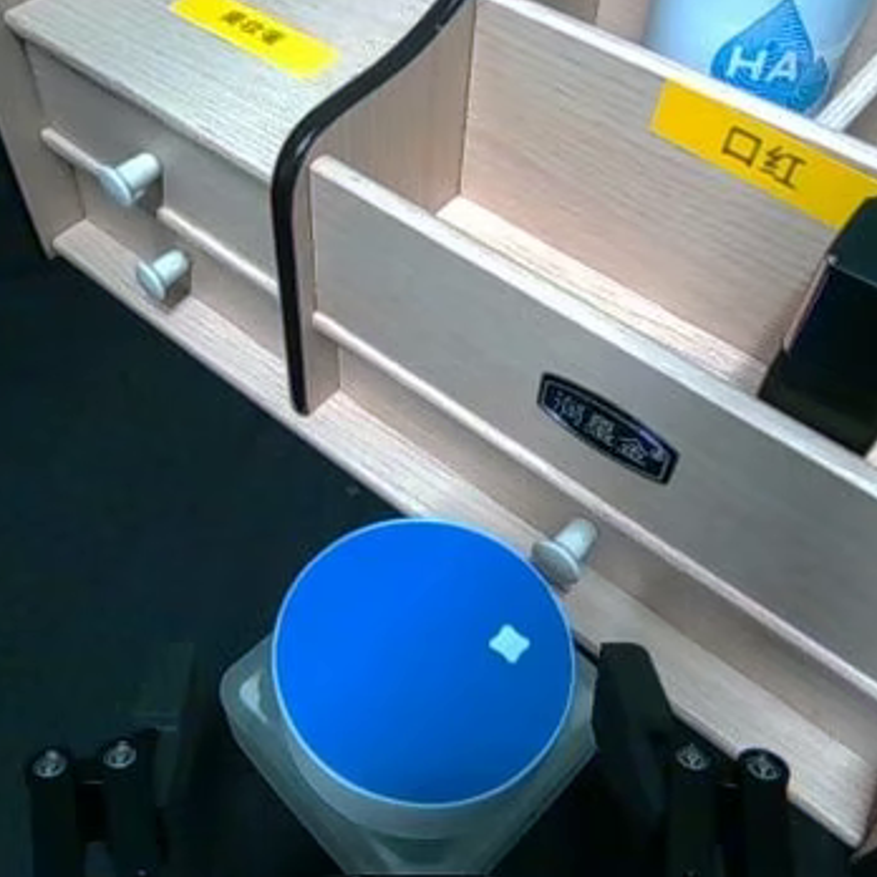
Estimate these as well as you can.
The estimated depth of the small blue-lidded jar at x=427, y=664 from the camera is 0.175 m.
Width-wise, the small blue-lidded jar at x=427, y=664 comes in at 0.060 m.
